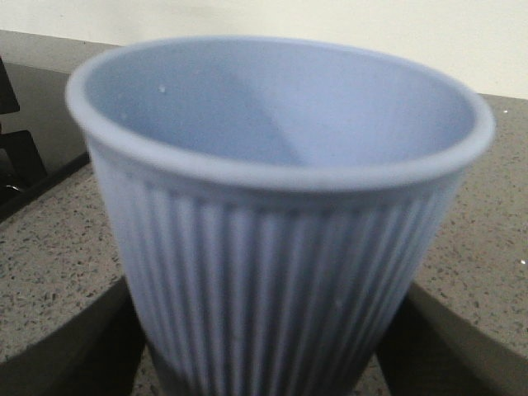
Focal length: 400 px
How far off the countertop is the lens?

It's 14.5 centimetres up.

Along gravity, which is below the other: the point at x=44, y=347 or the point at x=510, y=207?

It's the point at x=510, y=207.

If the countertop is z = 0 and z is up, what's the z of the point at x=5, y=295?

Its height is 0.0 centimetres.

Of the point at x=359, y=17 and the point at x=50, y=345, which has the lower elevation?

The point at x=359, y=17 is lower.

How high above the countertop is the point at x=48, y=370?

Its height is 8.0 centimetres.

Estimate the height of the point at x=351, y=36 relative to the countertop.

Its height is 3.9 centimetres.

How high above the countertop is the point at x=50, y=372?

It's 8.1 centimetres up.

